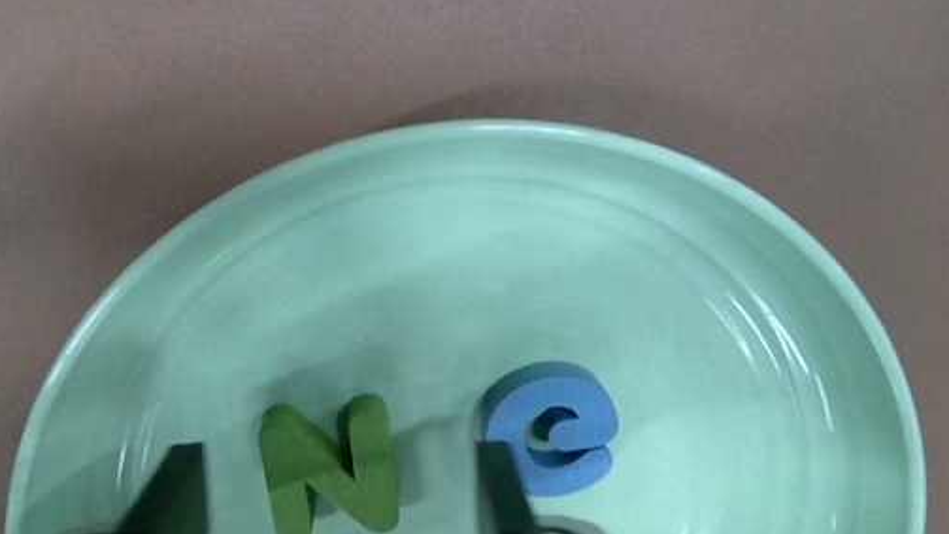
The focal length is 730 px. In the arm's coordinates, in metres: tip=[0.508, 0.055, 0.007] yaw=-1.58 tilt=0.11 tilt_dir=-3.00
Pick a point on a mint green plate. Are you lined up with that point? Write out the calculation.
Mint green plate: pixel (414, 263)
Spot straight below the gripper: (339, 469)
Error right in the image ≈ 0.018 m
Error up in the image ≈ 0.046 m
Image right, in the arm's axes = (cos(yaw), sin(yaw)) = (cos(-1.58), sin(-1.58)) = (-0.009, -1.000)
Image up, in the arm's axes = (-sin(yaw), cos(yaw)) = (1.000, -0.009)
Move = error right × image right + error up × image up = 0.018 × (-0.009, -1.000) + 0.046 × (1.000, -0.009) = (0.046, -0.018) m
Target = tip + move = (0.508, 0.055) + (0.046, -0.018) = (0.554, 0.037) m
Distance to move = √(0.046² + (-0.018)²) = 0.049 m
Lined up (within 0.02 m)? 0.049 ≥ 0.02, so no
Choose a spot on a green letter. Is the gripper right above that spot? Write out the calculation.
Green letter: pixel (304, 465)
Spot straight below the gripper: (339, 469)
Error right in the image ≈ -0.008 m
Error up in the image ≈ 0.001 m
Image right, in the arm's axes = (cos(yaw), sin(yaw)) = (cos(-1.58), sin(-1.58)) = (-0.009, -1.000)
Image up, in the arm's axes = (-sin(yaw), cos(yaw)) = (1.000, -0.009)
Move = error right × image right + error up × image up = -0.008 × (-0.009, -1.000) + 0.001 × (1.000, -0.009) = (0.001, 0.008) m
Target = tip + move = (0.508, 0.055) + (0.001, 0.008) = (0.509, 0.063) m
Distance to move = √(0.001² + 0.008²) = 0.008 m
Lined up (within 0.02 m)? 0.008 < 0.02, so yes
